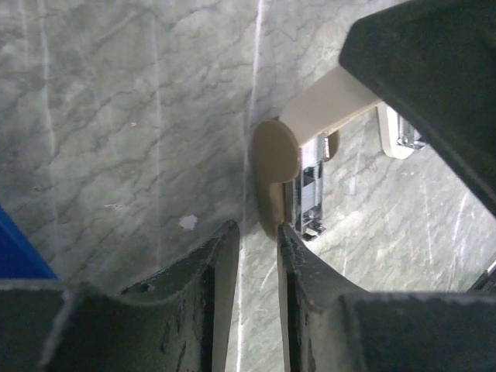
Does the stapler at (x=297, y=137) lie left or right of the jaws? right
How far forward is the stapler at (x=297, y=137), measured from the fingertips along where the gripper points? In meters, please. 0.014 m
